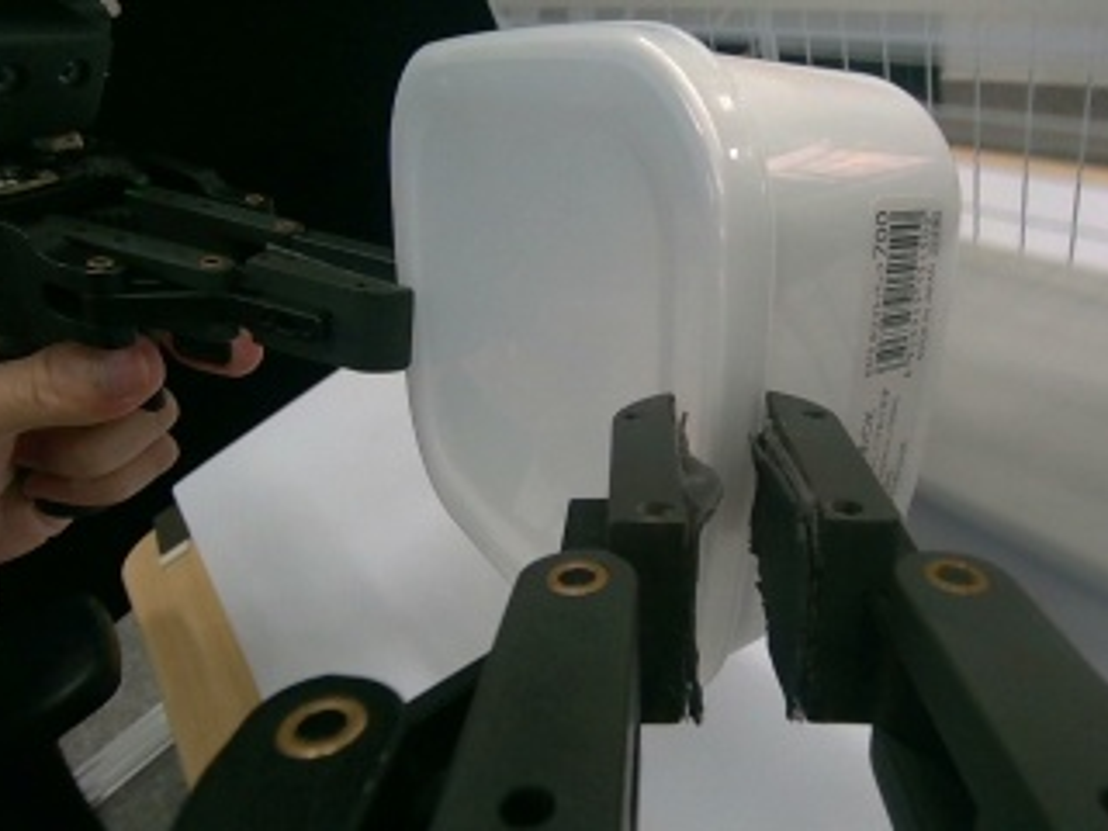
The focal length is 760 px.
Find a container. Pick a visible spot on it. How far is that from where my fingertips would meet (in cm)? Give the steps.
Where the fingertips would meet: pixel (712, 458), depth ≈ 11.2 cm
Container: pixel (676, 206), depth ≈ 11.4 cm
Ahead = object depth − fingertip depth = 11.4 − 11.2 = 0.2 cm
Right of the fingertips ≈ -0.5 cm
Down from the fingertips ≈ -3.8 cm
Total distance = √(ahead² + right² + down²) = √(0.2² + (-0.5)² + (-3.8)²) = 3.8 cm
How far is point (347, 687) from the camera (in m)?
0.059
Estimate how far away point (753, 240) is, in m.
0.107
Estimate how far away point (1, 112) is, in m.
0.191
